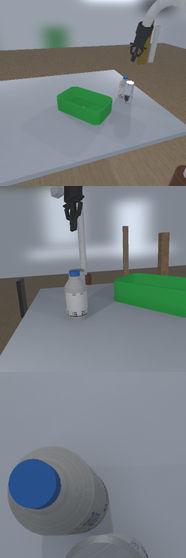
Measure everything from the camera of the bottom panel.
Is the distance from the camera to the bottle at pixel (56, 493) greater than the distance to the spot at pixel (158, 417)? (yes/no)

No.

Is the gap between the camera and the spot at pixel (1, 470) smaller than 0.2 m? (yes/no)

No.

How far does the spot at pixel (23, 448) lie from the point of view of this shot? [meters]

About 0.378 m.

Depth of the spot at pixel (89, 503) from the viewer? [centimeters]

About 25.8 cm.

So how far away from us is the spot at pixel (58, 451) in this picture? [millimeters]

About 263 mm.

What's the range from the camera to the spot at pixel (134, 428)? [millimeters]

About 366 mm.

